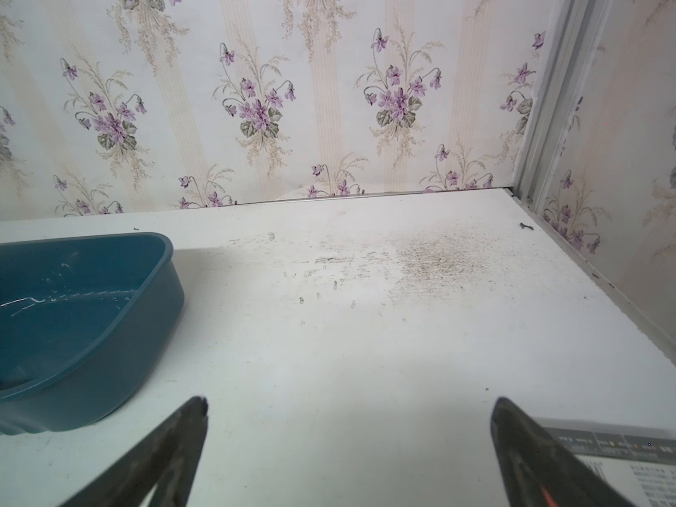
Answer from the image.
Depth reading at the storage box at (x=131, y=351)? Write numbers in words.

twenty-one centimetres

Which one is more distant from the lens: the point at (x=232, y=354) or the point at (x=293, y=255)?

the point at (x=293, y=255)

Could you figure out which of the point at (x=111, y=296) and the point at (x=581, y=369) is farther away?

the point at (x=111, y=296)

